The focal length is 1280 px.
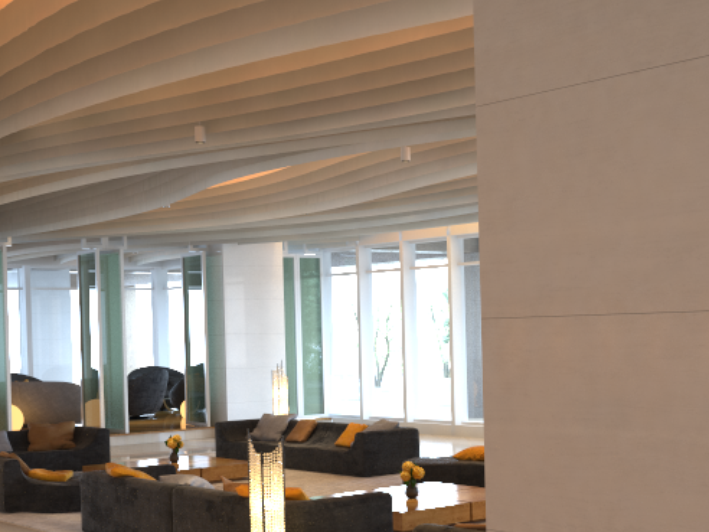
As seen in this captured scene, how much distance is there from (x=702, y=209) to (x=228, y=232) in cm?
1948

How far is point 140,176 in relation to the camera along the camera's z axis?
1614cm

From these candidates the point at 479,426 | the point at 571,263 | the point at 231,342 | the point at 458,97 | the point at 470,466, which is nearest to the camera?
the point at 571,263

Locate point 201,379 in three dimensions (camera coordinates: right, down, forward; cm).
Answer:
(-278, 210, 2403)

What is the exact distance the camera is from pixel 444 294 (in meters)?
22.8

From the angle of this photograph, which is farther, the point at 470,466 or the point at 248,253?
the point at 248,253

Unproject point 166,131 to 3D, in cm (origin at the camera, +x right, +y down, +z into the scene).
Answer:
(-163, -117, 1174)

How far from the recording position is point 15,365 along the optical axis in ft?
96.8

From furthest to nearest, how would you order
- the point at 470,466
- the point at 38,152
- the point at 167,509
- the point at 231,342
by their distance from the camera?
the point at 231,342, the point at 470,466, the point at 38,152, the point at 167,509

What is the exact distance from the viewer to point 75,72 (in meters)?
9.37

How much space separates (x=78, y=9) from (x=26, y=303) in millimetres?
21895

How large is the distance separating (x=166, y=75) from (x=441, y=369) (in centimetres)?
1469

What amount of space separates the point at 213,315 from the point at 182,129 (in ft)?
41.5

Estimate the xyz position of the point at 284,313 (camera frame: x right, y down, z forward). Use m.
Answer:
(-1.32, 0.93, 25.03)

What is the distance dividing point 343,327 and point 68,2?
17.6 m

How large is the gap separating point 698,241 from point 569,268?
459 millimetres

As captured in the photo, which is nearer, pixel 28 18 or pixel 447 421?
pixel 28 18

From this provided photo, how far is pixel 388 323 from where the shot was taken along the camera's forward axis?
79.2ft

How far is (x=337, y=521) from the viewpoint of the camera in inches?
381

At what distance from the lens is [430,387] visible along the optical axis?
23091mm

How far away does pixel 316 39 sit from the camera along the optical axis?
300 inches

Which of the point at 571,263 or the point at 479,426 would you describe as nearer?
the point at 571,263

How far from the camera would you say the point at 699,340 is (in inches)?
121
